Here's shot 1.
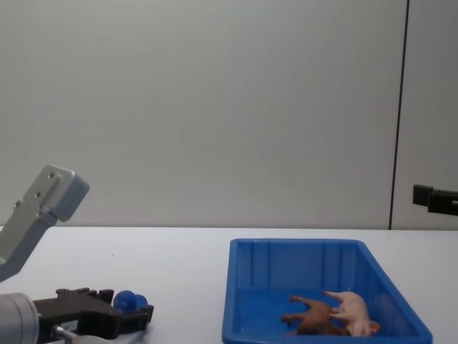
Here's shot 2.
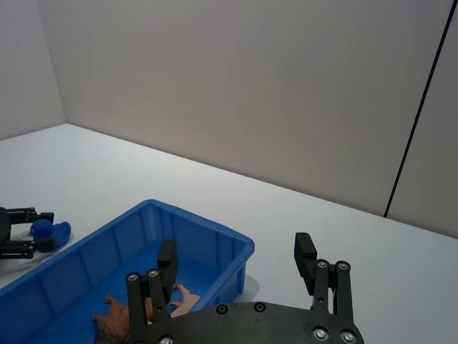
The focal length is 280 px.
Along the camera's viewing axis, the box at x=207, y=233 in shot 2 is 36 centimetres out.
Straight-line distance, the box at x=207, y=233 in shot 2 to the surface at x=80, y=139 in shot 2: 62 centimetres.
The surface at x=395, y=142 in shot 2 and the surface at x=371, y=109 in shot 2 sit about 6 centimetres from each other.
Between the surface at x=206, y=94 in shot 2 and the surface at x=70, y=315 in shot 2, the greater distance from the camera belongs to the surface at x=206, y=94 in shot 2.
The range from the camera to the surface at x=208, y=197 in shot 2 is 54 centimetres.
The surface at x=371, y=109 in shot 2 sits 44 centimetres from the camera.
